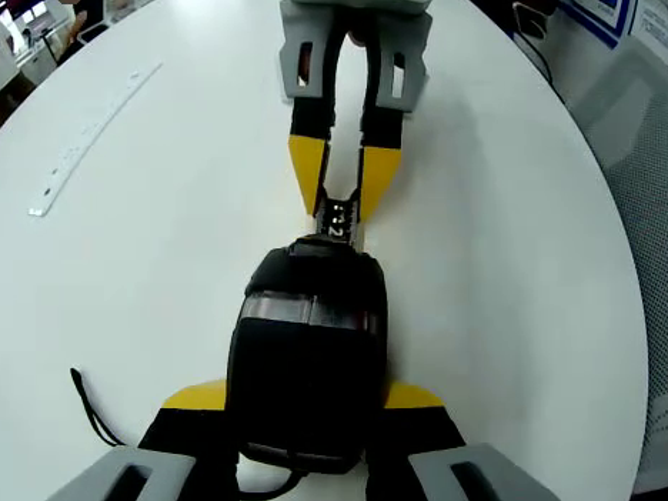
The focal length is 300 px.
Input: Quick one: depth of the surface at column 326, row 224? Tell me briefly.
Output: About 18.2 cm from the camera.
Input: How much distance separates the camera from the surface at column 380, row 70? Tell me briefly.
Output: Estimated at 14.6 cm.
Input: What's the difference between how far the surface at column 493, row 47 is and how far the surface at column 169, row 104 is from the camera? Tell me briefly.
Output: 5.7 cm more distance.
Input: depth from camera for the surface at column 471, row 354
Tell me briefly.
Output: Somewhere near 15.1 cm.
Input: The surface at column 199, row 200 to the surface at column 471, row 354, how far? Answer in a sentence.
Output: I'd say 20.9 cm.
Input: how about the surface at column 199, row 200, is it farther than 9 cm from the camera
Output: yes
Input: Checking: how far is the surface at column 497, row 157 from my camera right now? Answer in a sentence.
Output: The depth is 22.1 cm.
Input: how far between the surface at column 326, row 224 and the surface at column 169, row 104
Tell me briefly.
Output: About 25.3 cm.
